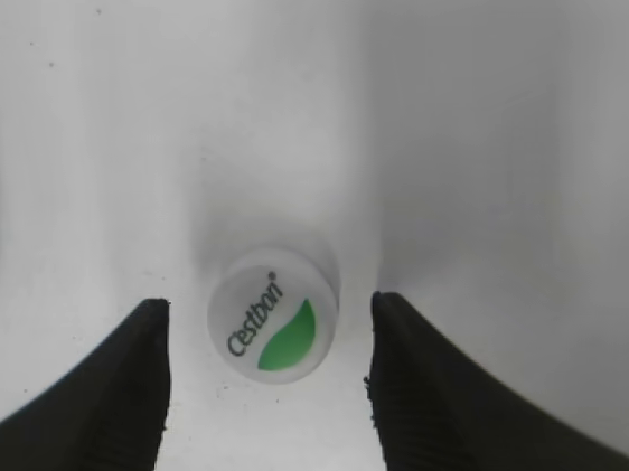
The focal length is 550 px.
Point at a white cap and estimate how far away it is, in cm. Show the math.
Position in the image: (273, 319)
Edge pixels: (235, 370), (314, 263)
Span in pixels = sqrt((314 - 235)^2 + (370 - 263)^2) = 133 px
Actual span: about 3.2 cm
Distance = focal length * actual span / span in pixels = 550 * 3.2 / 133 = 13.2 cm
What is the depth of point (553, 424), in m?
0.073
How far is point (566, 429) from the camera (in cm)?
7.2
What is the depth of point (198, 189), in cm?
14.1
